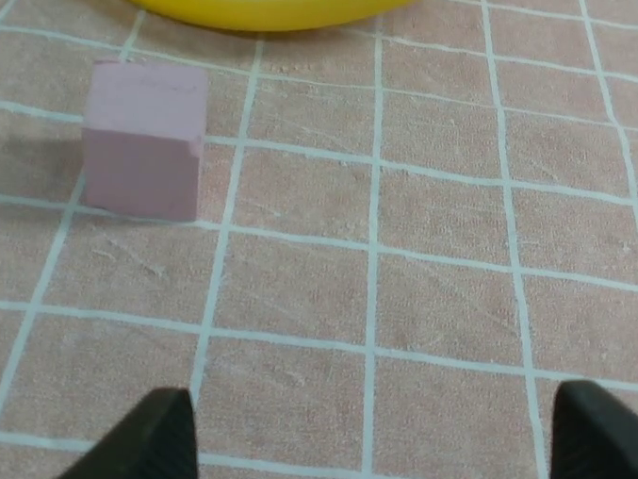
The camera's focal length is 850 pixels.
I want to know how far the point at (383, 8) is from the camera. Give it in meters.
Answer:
Around 0.33 meters
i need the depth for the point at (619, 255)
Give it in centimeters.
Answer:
Around 29 centimeters
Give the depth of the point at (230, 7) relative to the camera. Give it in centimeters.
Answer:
Around 33 centimeters
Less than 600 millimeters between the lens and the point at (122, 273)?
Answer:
Yes
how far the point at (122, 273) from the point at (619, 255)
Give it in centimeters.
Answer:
Around 16 centimeters
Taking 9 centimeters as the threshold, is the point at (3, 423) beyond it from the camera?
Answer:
Yes
